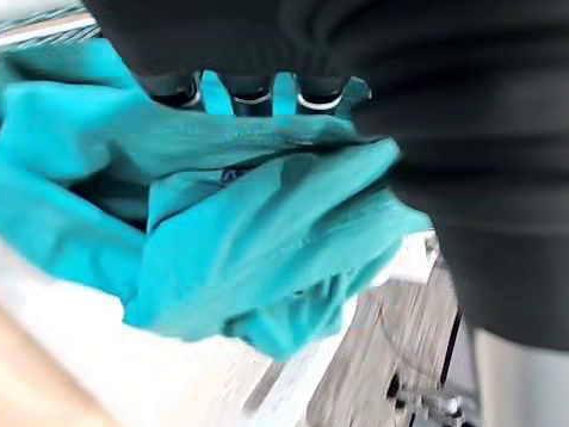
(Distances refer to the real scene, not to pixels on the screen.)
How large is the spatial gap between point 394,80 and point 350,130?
83 mm

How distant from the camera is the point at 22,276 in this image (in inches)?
7.80

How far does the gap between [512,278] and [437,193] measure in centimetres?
1.9

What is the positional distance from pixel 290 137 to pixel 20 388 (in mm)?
195

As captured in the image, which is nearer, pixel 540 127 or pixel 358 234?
pixel 540 127

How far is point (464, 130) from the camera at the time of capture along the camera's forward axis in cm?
5.6

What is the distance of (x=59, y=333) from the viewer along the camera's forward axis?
0.21 m

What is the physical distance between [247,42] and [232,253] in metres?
0.09

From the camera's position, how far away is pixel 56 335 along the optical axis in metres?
0.21

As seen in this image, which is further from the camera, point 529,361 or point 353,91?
point 353,91

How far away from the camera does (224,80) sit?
0.11 meters

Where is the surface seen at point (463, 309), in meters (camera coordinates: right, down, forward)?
(0.036, 0.019, 0.074)

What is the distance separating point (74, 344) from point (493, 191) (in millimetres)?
241

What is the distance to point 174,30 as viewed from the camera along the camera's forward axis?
75mm

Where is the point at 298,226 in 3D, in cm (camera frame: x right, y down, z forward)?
(0.6, 0.5, 15.7)

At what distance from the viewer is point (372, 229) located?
170mm

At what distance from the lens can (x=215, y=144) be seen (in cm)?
15.5

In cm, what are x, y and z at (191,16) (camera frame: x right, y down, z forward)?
(-1.8, -3.9, 7.0)

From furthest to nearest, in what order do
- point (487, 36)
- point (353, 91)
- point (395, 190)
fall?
point (353, 91) > point (395, 190) > point (487, 36)

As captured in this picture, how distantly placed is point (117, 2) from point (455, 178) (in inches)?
2.79

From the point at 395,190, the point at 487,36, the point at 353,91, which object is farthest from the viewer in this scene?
the point at 353,91

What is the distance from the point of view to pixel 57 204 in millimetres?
169

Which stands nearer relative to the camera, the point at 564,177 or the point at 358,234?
the point at 564,177
